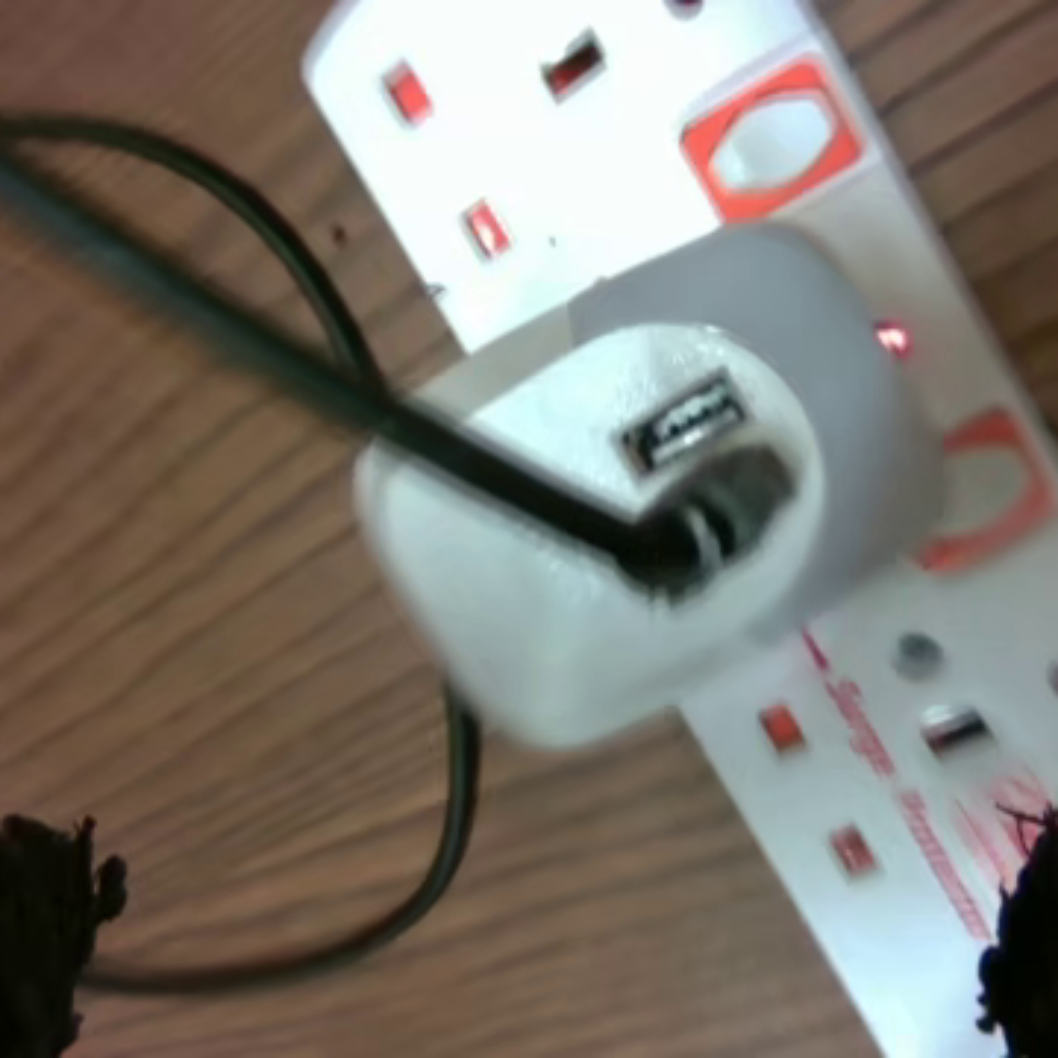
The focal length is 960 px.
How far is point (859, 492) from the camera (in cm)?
10.2
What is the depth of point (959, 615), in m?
0.13
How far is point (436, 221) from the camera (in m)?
0.14
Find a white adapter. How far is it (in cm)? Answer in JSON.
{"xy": [706, 365], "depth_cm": 10.1}
